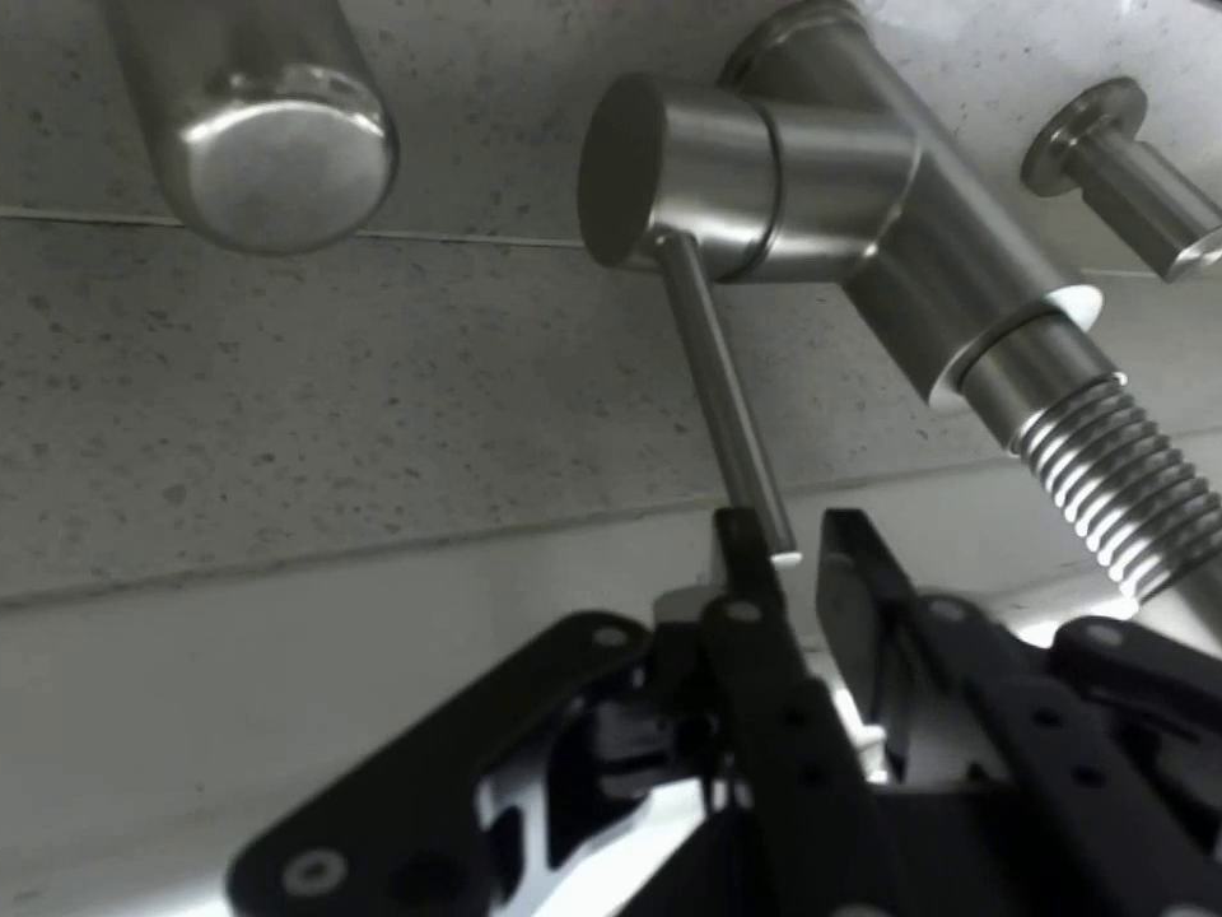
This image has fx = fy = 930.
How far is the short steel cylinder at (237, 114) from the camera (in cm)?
15.4
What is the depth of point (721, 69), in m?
0.271
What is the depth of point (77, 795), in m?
0.151
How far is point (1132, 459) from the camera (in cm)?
20.4
